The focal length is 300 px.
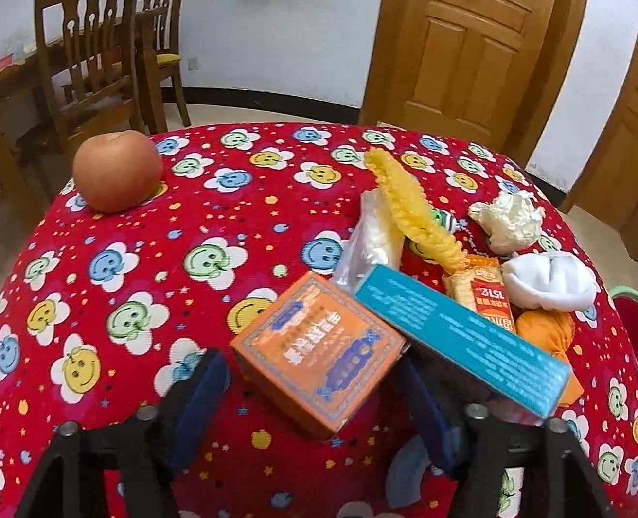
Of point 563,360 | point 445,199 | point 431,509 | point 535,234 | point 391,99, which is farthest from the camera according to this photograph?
point 391,99

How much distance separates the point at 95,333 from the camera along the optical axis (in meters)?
0.130

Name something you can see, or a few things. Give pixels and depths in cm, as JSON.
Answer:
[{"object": "teal box", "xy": [459, 337], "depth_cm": 9.4}, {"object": "snack packet", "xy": [481, 289], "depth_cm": 15.2}, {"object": "tabletop", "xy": [133, 265], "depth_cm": 16.5}, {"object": "orange box", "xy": [318, 357], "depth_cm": 9.5}, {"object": "apple", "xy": [116, 177], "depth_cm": 17.6}, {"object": "yellow ruffled wrapper", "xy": [411, 216], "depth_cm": 14.5}]

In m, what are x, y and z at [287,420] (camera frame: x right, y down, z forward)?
(-0.014, 0.072, 0.119)

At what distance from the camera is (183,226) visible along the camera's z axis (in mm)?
190

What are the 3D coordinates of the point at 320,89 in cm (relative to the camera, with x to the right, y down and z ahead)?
(1.0, -94.6, 147.7)

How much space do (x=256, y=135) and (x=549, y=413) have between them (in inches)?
12.34

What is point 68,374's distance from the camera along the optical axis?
11.1 centimetres

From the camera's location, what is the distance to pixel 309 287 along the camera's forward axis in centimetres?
11.3

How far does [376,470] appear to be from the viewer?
105 millimetres

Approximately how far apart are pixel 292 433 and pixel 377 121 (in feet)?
5.921

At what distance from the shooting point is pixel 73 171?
6.52 inches

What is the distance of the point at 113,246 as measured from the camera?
17.2cm

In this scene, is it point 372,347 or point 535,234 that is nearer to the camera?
point 372,347

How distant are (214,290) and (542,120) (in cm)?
171.8

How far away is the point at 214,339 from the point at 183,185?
145 millimetres

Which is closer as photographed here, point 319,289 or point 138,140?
point 319,289

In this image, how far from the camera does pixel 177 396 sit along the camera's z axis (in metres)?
0.077
